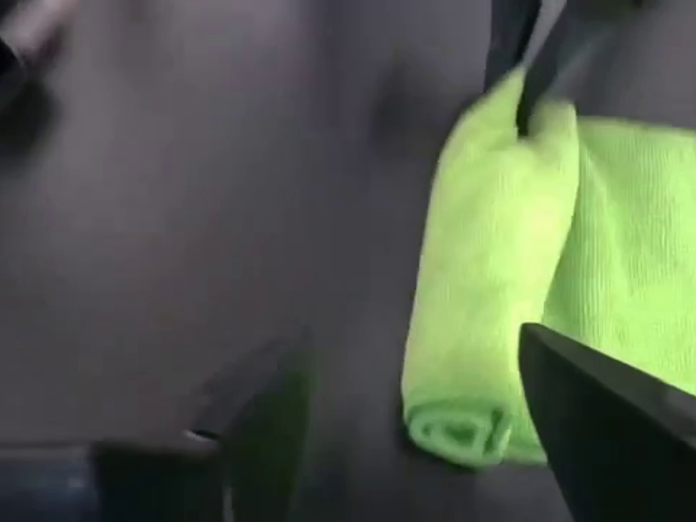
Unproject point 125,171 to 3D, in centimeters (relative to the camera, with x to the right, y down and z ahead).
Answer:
(-10.9, -4.4, 23.5)

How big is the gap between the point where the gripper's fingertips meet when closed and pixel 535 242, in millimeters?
79

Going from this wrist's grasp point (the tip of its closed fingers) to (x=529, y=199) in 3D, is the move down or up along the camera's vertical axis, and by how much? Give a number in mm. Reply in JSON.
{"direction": "up", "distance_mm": 42}

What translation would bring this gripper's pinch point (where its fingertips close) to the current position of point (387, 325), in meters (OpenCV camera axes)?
(0.001, 0.007, 0.082)

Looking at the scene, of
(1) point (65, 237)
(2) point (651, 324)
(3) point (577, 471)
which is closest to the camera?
(3) point (577, 471)

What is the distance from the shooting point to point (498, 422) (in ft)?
0.470

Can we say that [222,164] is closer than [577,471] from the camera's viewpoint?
No

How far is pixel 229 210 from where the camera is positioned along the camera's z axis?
221mm

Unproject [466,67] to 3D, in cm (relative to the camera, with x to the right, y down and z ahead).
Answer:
(6.4, -10.4, 25.0)

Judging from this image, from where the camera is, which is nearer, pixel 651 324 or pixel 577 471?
pixel 577 471

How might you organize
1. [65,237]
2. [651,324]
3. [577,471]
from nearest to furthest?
[577,471], [651,324], [65,237]

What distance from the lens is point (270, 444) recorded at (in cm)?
7.4

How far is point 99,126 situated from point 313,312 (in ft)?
0.509

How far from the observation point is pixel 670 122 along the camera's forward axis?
222 mm

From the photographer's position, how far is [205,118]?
24.6 cm

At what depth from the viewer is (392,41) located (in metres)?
0.262

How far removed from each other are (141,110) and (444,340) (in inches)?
7.87

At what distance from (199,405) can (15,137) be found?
249 mm

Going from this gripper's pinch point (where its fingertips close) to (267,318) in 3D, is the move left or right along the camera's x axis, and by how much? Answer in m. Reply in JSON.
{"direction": "left", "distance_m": 0.049}

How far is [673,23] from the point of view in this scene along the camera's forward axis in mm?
253

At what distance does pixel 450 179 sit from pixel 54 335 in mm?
177

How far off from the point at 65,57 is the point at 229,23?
9.3cm

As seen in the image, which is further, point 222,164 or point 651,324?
point 222,164

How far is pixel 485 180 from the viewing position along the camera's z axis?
7.09 inches

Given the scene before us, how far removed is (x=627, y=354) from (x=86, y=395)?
208 mm

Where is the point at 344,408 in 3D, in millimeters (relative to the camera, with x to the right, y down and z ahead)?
(-1, 56, 178)

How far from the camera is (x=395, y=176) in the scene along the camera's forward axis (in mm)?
222
